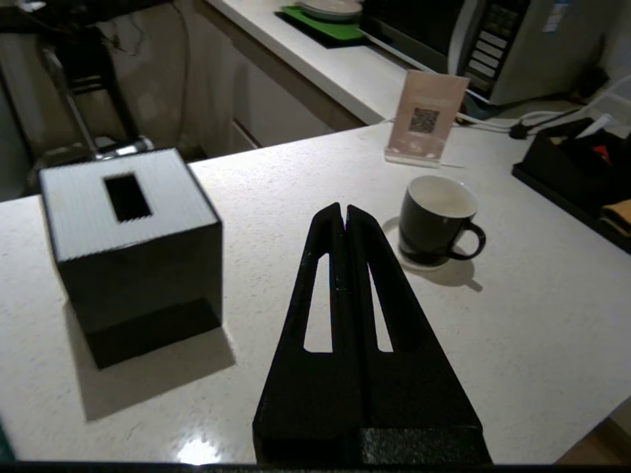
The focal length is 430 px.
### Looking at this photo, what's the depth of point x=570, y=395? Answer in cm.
46.5

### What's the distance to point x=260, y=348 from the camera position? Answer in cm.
45.4

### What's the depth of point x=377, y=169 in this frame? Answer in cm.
74.6

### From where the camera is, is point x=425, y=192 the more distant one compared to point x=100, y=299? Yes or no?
Yes

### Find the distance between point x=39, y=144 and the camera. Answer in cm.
169.8

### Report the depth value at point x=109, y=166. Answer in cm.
40.0

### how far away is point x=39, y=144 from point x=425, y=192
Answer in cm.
171.2

